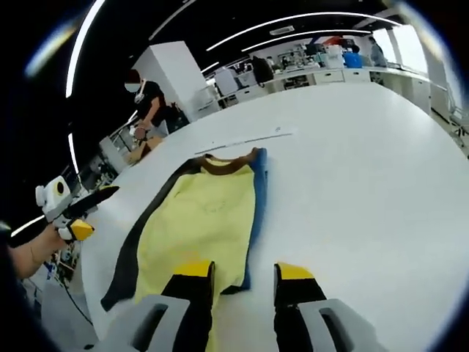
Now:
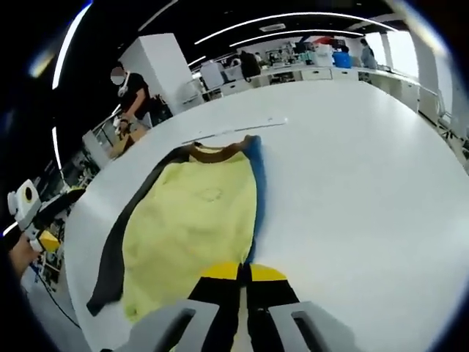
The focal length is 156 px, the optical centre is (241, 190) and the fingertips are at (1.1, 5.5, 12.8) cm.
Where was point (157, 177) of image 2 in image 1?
[172, 187]
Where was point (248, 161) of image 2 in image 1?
[253, 174]
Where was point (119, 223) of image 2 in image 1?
[135, 229]
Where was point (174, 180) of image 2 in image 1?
[187, 190]
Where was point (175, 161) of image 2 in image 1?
[188, 172]
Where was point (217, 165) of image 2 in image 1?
[225, 177]
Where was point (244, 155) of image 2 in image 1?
[250, 168]
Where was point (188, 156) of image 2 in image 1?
[200, 168]
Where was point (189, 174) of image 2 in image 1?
[200, 185]
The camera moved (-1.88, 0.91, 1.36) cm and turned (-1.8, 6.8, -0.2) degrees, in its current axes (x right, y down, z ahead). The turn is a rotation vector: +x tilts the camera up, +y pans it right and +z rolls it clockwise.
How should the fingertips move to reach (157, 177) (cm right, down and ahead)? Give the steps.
Same point in image 1: (172, 187)
Lens distortion: too large to triangulate
Depth: about 26.3 cm
Right of the camera: about -15.7 cm
Down from the camera: about -2.4 cm
Offset = (right, down, depth) - fingertips = (-15.7, -2.4, 26.3) - (1.1, 5.5, 12.8) = (-16.8, -7.9, 13.5) cm
Would closing now pinch that exact spot? no
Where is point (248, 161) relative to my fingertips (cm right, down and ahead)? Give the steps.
Same point in image 1: (253, 174)
Lens distortion: small
Corrected for the turn = (253, 174) rotated by (1.8, -6.8, 0.2) degrees = (235, 169)
Parallax in x = 235 - 248 = -13 px
Pixels from centre = 235 - 241 = -6 px
Depth = (focal length * move right - pixels from centre * move ahead) / parallax = (156 * (-1.88) - (-6) * 1.36) / (-13) = (-293.28 - (-8.16)) / (-13) = -285.12 / (-13) = 21.9 cm
Right of the camera = (x - centre x) * depth / focal length = (248 - 241) * 21.9 / 156 = 1.0 cm
Down from the camera = (y - centre y) * depth / focal length = (161 - 190) * 21.9 / 156 = -4.1 cm
Offset = (right, down, depth) - fingertips = (1.0, -4.1, 21.9) - (1.1, 5.5, 12.8) = (-0.1, -9.6, 9.1) cm
Would closing now pinch that exact spot? no
